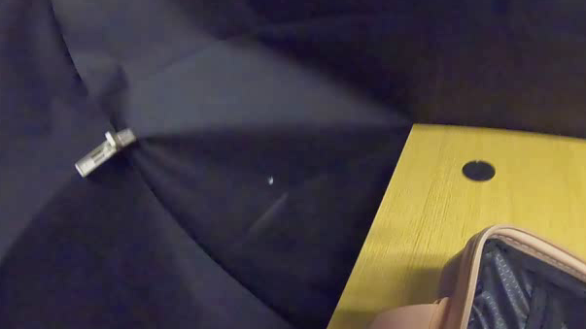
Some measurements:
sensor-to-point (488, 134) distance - 48.7 centimetres.
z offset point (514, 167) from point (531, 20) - 12.1 centimetres.
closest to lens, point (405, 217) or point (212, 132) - Point (405, 217).
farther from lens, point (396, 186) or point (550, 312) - Point (396, 186).
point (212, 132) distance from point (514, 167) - 52.4 centimetres.
